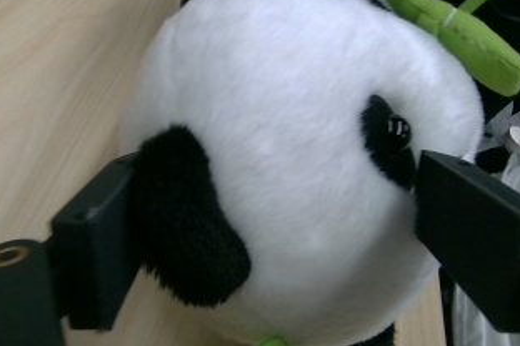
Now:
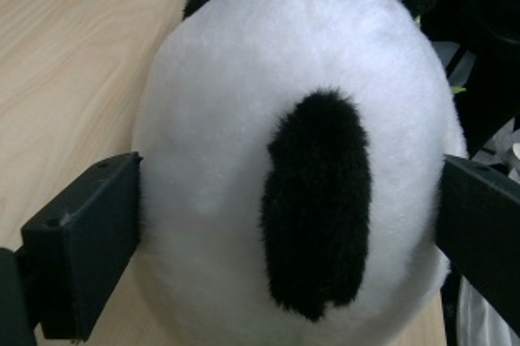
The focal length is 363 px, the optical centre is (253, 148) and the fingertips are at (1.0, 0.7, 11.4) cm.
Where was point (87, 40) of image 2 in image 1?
[69, 14]
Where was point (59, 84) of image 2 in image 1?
[38, 60]
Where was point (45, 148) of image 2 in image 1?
[24, 129]
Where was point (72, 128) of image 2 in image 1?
[53, 108]
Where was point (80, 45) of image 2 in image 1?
[62, 19]
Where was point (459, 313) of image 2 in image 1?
[455, 299]
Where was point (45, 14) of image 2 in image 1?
out of view
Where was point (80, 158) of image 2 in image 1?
[62, 140]
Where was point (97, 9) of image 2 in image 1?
out of view
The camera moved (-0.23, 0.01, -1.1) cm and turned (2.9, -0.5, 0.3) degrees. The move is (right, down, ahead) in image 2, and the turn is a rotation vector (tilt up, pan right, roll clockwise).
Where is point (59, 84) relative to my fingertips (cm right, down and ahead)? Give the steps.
Match in image 1: (38, 60)
Lens distortion: small
With the camera's turn undone = (38, 60) rotated by (-2.9, 0.5, -0.3) degrees = (44, 81)
Disparity in x = 44 - 59 = -15 px
Pixels from centre = 44 - 253 = -209 px
Depth = (focal length * move right - pixels from centre * move ahead) / disparity = (363 * (-0.23) - (-209) * (-1.1)) / (-15) = (-83.49 - 229.9) / (-15) = -313.39 / (-15) = 20.9 cm
Right of the camera = (x - centre x) * depth / focal length = (59 - 253) * 20.9 / 363 = -11.2 cm
Down from the camera = (y - centre y) * depth / focal length = (84 - 148) * 20.9 / 363 = -3.7 cm
From the fingertips = (right, down, depth) - fingertips = (-11.2, -3.7, 20.9) - (1.0, 0.7, 11.4) = (-12.2, -4.4, 9.5) cm
Is that point where the fingertips would close? no
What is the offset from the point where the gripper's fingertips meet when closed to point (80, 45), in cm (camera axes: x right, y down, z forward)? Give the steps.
Match in image 1: (62, 19)
Lens distortion: small
With the camera's turn undone = (62, 19) rotated by (-2.9, 0.5, -0.3) degrees = (68, 41)
Disparity in x = 68 - 80 = -12 px
Pixels from centre = 68 - 253 = -185 px
Depth = (focal length * move right - pixels from centre * move ahead) / disparity = (363 * (-0.23) - (-185) * (-1.1)) / (-12) = (-83.49 - 203.5) / (-12) = -286.99 / (-12) = 23.9 cm
Right of the camera = (x - centre x) * depth / focal length = (80 - 253) * 23.9 / 363 = -11.4 cm
Down from the camera = (y - centre y) * depth / focal length = (45 - 148) * 23.9 / 363 = -6.8 cm
From the fingertips = (right, down, depth) - fingertips = (-11.4, -6.8, 23.9) - (1.0, 0.7, 11.4) = (-12.4, -7.5, 12.5) cm
Is that point where the fingertips would close? no
